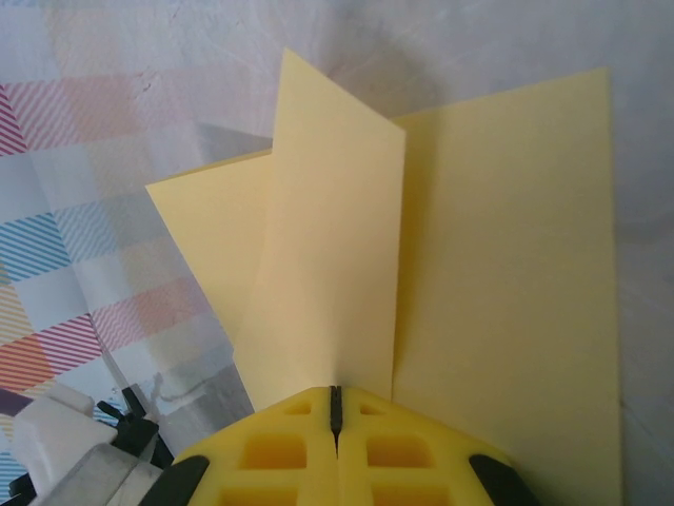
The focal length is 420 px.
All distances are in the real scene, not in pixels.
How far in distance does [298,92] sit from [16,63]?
1.257 ft

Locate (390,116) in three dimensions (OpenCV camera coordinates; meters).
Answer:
(0.008, -0.019, 0.058)

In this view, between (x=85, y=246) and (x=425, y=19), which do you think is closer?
(x=425, y=19)

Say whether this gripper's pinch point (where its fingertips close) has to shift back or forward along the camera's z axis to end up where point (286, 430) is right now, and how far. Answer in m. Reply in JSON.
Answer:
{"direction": "back", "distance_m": 0.022}

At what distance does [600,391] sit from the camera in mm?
48

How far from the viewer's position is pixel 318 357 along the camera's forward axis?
0.093 meters

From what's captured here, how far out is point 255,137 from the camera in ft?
0.288

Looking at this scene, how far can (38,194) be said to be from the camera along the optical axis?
588mm

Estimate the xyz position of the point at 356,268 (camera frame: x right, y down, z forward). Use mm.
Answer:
(4, 2, 74)

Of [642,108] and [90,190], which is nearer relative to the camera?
[642,108]

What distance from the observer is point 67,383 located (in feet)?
2.223

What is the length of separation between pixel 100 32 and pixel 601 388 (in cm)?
17.4

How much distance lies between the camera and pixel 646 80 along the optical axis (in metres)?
0.035

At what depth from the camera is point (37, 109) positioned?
0.326m

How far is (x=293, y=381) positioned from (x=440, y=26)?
86mm

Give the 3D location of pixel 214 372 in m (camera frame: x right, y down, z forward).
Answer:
(-0.051, 0.051, 0.178)

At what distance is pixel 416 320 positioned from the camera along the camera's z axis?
68mm

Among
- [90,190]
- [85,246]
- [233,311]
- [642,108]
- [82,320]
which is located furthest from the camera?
[82,320]

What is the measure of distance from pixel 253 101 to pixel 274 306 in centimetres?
4.5

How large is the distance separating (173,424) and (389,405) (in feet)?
0.989

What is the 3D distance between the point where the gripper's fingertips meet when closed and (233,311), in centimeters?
4.0

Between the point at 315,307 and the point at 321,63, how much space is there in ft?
0.152

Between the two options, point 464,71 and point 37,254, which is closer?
point 464,71

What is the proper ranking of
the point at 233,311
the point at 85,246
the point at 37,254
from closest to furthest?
the point at 233,311 < the point at 85,246 < the point at 37,254

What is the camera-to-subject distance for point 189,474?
0.058 metres

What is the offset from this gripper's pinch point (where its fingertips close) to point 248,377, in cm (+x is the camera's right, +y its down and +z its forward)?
(-2.7, 0.2, 3.2)

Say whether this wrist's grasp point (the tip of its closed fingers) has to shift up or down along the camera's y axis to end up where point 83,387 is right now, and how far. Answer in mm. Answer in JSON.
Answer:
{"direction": "down", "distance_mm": 191}
